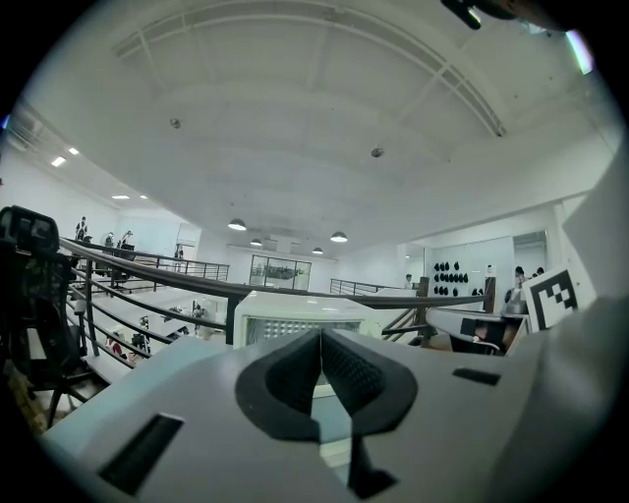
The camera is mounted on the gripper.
<question>Do you think the surface at (396, 267) or the surface at (444, 228) is closer to the camera?</question>
<answer>the surface at (444, 228)</answer>
<question>Do you think the surface at (236, 175) or the surface at (292, 307) is closer to the camera?</question>
<answer>the surface at (292, 307)</answer>
<question>Do you think the surface at (354, 189) or the surface at (277, 307) is closer to the camera?</question>
<answer>the surface at (277, 307)</answer>
<question>What's the camera depth reading for the surface at (453, 266)?</question>
<answer>3.37 m</answer>
<question>Between the surface at (354, 189) and the surface at (236, 175), how far is it?</question>
<answer>3.01 m</answer>
<question>How far are the surface at (453, 266) and the surface at (396, 267) from each other?</question>
<answer>1.80 m</answer>
